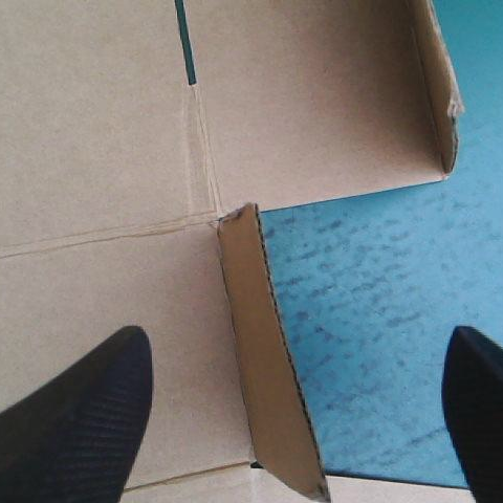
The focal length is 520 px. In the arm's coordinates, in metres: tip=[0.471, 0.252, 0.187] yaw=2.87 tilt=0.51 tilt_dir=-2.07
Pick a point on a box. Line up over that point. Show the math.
Box: pixel (104, 167)
Going straight down, the gripper lands at: (262, 333)
Error right in the image ~ -0.069 m
Error up in the image ~ 0.068 m
Image right, in the arm's axes = (cos(yaw), sin(yaw)) = (cos(2.87), sin(2.87)) = (-0.963, 0.268)
Image up, in the arm's axes = (-sin(yaw), cos(yaw)) = (-0.268, -0.963)
Move = error right * image right + error up * image up = -0.069 * (-0.963, 0.268) + 0.068 * (-0.268, -0.963) = (0.048, -0.084) m
Goal = tip + move = (0.471, 0.252) + (0.048, -0.084) = (0.519, 0.168) m
Length of the move = sqrt(0.048**2 + (-0.084)**2) = 0.097 m
Lined up before the move (within 0.02 m)? 0.097 >= 0.02, so no
